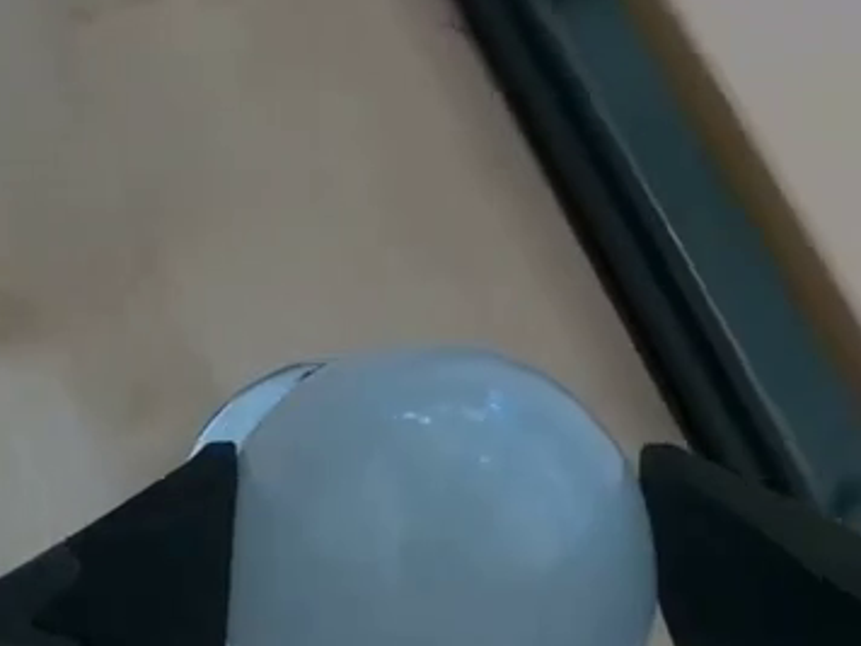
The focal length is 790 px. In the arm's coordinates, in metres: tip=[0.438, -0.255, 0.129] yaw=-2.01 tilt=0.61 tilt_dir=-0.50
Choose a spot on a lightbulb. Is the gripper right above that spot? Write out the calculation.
Lightbulb: pixel (446, 533)
Going straight down, the gripper lands at: (439, 468)
Error right in the image ≈ -0.001 m
Error up in the image ≈ -0.008 m
Image right, in the arm's axes = (cos(yaw), sin(yaw)) = (cos(-2.01), sin(-2.01)) = (-0.425, -0.905)
Image up, in the arm's axes = (-sin(yaw), cos(yaw)) = (0.905, -0.425)
Move = error right × image right + error up × image up = -0.001 × (-0.425, -0.905) + (-0.008) × (0.905, -0.425) = (-0.007, 0.004) m
Goal = tip + move = (0.438, -0.255) + (-0.007, 0.004) = (0.431, -0.251) m
Length of the move = √((-0.007)² + 0.004²) = 0.008 m
Lined up (within 0.02 m)? 0.008 < 0.02, so yes
